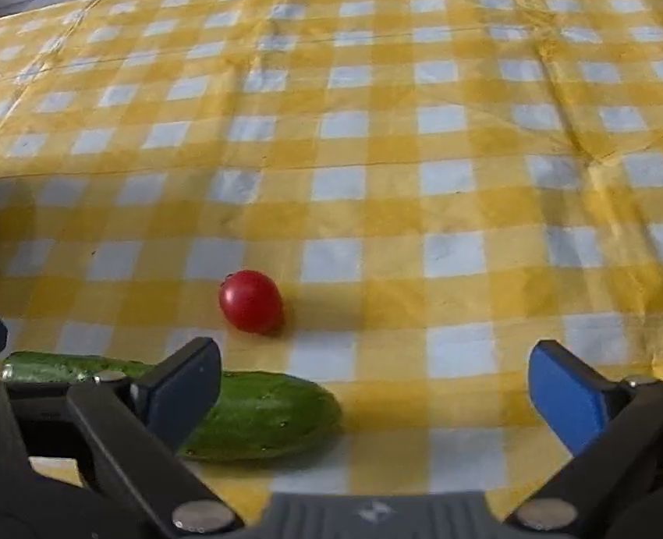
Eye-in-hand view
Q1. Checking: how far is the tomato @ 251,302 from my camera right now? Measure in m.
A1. 0.265

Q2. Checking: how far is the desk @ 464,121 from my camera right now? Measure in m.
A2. 0.354

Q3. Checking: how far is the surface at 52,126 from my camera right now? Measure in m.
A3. 0.415

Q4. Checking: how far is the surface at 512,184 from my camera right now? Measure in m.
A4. 0.311

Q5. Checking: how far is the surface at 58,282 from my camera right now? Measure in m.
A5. 0.310

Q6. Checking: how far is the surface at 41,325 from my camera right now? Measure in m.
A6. 0.293

